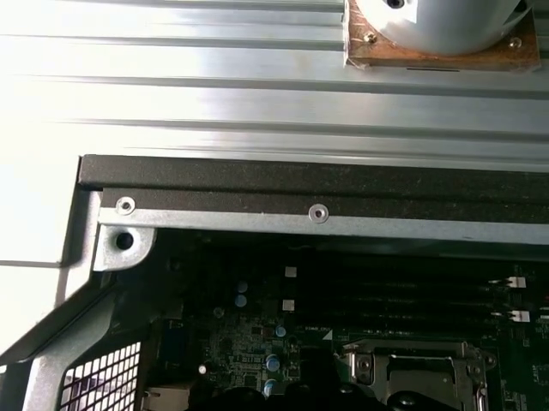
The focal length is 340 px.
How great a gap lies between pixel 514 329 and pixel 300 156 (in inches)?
7.38

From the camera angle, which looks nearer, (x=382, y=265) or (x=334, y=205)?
(x=334, y=205)

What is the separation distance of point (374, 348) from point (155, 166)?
0.19 meters

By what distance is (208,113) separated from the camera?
10.91 inches

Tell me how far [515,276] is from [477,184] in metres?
0.18

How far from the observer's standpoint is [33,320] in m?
0.08

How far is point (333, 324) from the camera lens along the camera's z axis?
22.0cm

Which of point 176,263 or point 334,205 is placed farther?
point 176,263

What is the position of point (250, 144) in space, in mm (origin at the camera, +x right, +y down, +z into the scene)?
(-20, -52, 270)

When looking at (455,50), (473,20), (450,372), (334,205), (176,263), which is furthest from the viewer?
(455,50)

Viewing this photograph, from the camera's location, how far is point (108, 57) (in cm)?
29.0

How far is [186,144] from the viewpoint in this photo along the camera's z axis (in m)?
0.27

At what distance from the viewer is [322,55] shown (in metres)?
0.29

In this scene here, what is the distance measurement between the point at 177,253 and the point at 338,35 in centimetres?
24.3

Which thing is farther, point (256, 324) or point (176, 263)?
point (256, 324)

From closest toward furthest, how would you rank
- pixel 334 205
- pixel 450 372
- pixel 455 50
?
pixel 334 205 → pixel 450 372 → pixel 455 50

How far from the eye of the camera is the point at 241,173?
3.43 inches

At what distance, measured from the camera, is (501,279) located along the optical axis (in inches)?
8.67

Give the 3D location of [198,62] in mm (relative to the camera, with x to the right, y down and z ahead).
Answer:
(-65, -125, 288)

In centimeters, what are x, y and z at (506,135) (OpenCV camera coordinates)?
(18.6, -6.0, 26.9)

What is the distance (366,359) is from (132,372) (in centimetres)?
13.6

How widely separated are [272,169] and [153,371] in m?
0.17

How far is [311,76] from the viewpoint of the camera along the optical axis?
0.927 feet
